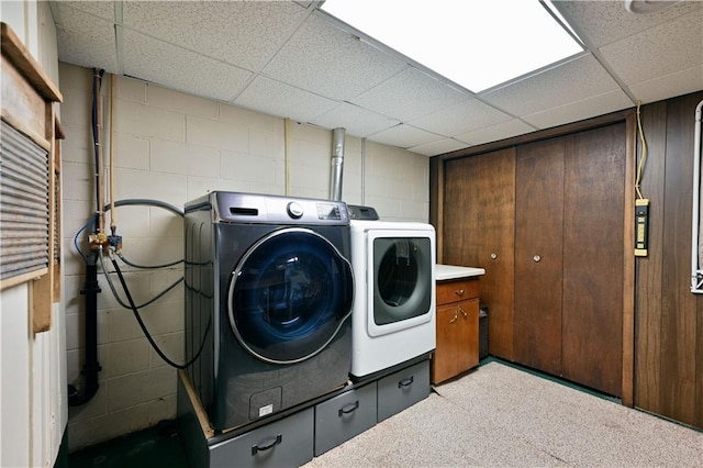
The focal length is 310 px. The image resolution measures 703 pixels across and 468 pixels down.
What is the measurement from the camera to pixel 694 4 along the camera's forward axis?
121cm

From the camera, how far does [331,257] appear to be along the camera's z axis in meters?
1.68

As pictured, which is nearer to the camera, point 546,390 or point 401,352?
point 401,352

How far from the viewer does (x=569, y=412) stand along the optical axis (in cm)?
211

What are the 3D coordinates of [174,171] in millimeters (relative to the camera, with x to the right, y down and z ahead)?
(-1133, -396, 1962)

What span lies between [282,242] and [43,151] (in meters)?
0.87

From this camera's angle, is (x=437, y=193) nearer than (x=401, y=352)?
No

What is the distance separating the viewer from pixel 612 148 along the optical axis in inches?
92.2

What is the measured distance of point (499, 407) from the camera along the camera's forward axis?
2164 mm

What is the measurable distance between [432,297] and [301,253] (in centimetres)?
114

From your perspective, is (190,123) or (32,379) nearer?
(32,379)

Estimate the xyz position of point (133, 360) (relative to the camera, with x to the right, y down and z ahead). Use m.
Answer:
(-1.31, 0.76, 1.85)

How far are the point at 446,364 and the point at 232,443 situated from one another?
168 centimetres

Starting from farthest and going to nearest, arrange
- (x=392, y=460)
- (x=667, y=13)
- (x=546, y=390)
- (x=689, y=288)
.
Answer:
(x=546, y=390), (x=689, y=288), (x=392, y=460), (x=667, y=13)

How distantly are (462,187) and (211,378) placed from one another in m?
2.89

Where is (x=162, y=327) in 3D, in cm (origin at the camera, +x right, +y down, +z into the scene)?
(-119, 59, 193)

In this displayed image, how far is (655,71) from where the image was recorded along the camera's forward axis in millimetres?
1707

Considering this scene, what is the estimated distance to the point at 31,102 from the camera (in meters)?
0.81

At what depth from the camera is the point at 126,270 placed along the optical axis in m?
1.82

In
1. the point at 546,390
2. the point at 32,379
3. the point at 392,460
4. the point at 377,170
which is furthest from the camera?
the point at 377,170

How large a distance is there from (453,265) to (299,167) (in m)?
1.99

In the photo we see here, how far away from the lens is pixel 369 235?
188cm

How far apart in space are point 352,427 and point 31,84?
2.04 meters
